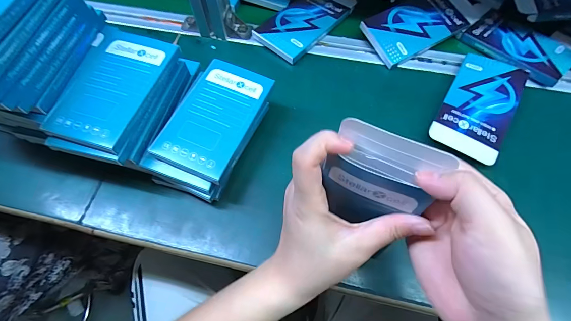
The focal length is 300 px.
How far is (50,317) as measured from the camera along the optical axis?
820 millimetres

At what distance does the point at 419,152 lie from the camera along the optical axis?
0.610 ft

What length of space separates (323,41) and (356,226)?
12.14 inches

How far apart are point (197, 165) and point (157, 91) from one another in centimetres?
9.4

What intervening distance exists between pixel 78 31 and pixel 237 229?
25.7cm

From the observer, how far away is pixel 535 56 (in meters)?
0.396

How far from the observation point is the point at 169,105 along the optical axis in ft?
1.094

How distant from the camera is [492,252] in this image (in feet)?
0.523

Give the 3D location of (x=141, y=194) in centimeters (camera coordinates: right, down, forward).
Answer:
(-15.7, 3.7, 32.6)

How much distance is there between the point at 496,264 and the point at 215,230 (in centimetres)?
23.9

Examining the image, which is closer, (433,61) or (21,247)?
(433,61)

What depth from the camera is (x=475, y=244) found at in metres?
0.165

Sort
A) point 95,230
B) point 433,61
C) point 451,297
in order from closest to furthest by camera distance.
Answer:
1. point 451,297
2. point 95,230
3. point 433,61

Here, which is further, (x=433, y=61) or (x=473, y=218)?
(x=433, y=61)

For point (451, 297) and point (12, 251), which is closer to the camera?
point (451, 297)

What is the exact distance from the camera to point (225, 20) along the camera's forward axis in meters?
0.411

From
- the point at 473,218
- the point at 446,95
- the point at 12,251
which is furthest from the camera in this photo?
the point at 12,251

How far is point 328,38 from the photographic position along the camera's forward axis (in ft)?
1.432

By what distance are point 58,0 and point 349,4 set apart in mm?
358

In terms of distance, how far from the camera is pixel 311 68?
0.410 metres

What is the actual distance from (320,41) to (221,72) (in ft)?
0.569

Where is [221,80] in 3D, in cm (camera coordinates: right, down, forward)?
(-7.0, -8.8, 32.9)

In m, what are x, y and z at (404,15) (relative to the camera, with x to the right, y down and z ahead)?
(0.165, -0.201, 0.413)
